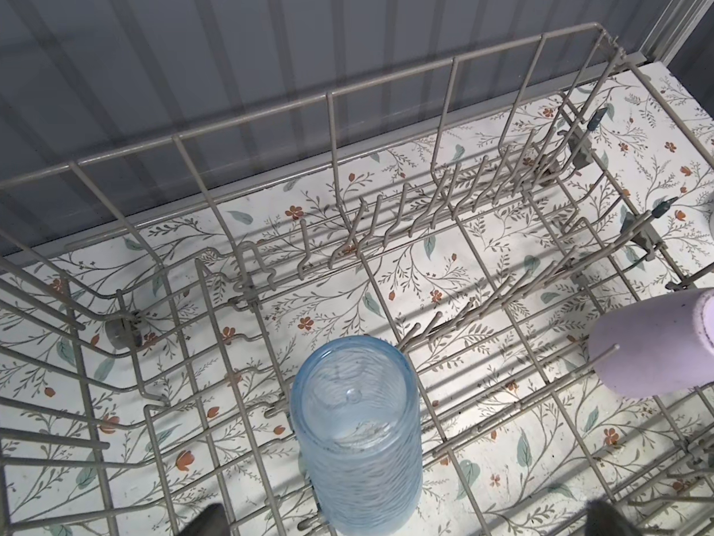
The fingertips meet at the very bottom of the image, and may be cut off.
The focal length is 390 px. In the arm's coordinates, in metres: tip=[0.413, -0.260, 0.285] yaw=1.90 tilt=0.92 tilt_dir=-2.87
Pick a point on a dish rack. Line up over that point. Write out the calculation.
Dish rack: pixel (190, 313)
Going straight down, the gripper lands at: (383, 513)
Error right in the image ≈ -0.191 m
Error up in the image ≈ 0.165 m
Image right, in the arm's axes = (cos(yaw), sin(yaw)) = (cos(1.90), sin(1.90)) = (-0.323, 0.946)
Image up, in the arm's axes = (-sin(yaw), cos(yaw)) = (-0.946, -0.323)
Move = error right · image right + error up · image up = -0.191 · (-0.323, 0.946) + 0.165 · (-0.946, -0.323) = (-0.094, -0.234) m
Goal = tip + move = (0.413, -0.260) + (-0.094, -0.234) = (0.319, -0.494) m
Length of the move = √((-0.094)² + (-0.234)²) = 0.252 m
Lined up to begin with (within 0.02 m)? 0.252 ≥ 0.02, so no
